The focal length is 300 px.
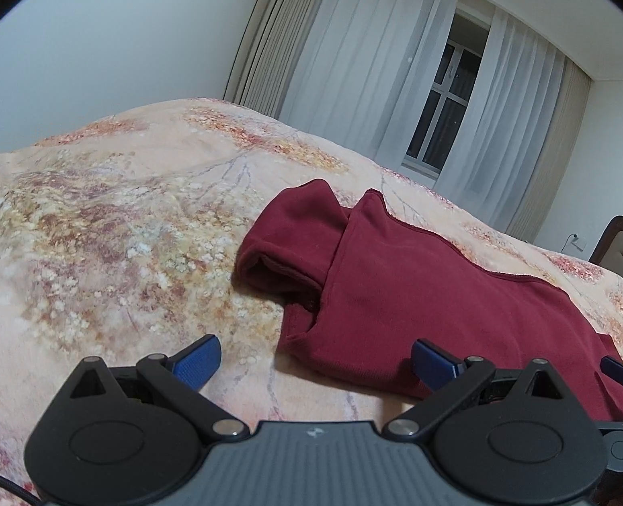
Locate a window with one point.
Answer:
[446, 111]

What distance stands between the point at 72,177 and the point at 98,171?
30mm

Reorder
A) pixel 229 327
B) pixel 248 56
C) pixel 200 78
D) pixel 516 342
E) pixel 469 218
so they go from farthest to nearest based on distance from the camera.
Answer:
pixel 248 56
pixel 200 78
pixel 469 218
pixel 516 342
pixel 229 327

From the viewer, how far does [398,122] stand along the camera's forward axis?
2298 millimetres

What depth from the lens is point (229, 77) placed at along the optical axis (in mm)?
2204

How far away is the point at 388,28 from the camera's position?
1946 mm

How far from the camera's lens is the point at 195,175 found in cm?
27.3

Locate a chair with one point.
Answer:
(615, 247)

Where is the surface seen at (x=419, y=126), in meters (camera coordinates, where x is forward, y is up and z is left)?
(2.920, 1.402, -1.176)

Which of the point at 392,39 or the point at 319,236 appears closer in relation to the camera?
the point at 319,236

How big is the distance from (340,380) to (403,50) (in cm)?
269.8

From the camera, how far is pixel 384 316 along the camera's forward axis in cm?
18.6

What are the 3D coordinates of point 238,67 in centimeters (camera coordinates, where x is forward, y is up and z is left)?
(218.1, 161.6, 63.5)

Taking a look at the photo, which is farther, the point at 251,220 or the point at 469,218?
the point at 469,218

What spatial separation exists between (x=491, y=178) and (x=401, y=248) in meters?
2.64

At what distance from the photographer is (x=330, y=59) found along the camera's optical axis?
7.025 ft

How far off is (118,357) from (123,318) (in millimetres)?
21

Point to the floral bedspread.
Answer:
(112, 239)

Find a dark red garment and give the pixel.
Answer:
(414, 287)

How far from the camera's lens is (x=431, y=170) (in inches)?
104.86

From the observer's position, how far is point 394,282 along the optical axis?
0.23m
